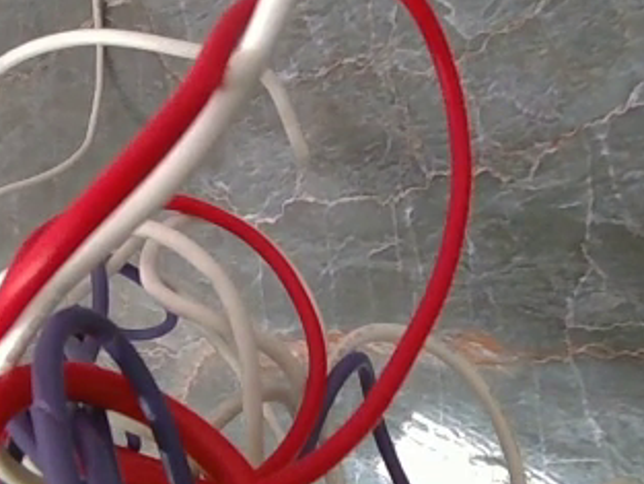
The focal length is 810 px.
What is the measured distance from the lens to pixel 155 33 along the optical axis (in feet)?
0.630

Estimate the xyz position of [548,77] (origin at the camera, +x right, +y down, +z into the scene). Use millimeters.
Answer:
(37, -27, 136)

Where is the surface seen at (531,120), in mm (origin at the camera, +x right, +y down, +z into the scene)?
(35, -20, 139)

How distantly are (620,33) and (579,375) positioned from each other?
0.055 m

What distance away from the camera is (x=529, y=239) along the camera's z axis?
140 mm

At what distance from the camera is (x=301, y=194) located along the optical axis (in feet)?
0.555

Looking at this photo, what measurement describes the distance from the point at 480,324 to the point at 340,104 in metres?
0.051

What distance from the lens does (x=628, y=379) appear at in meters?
0.132

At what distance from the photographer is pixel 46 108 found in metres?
0.222

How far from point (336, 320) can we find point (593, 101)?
6.4 centimetres

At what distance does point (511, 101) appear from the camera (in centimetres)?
14.1

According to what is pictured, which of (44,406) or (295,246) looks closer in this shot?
(44,406)

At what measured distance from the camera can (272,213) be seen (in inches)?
6.86

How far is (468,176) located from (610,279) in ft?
0.091

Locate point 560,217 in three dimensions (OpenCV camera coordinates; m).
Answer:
(0.039, -0.004, 0.137)

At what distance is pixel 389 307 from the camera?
0.158m

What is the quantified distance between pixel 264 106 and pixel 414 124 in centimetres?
3.7

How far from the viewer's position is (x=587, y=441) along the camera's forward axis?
0.137m

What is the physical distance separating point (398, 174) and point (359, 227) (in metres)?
0.014
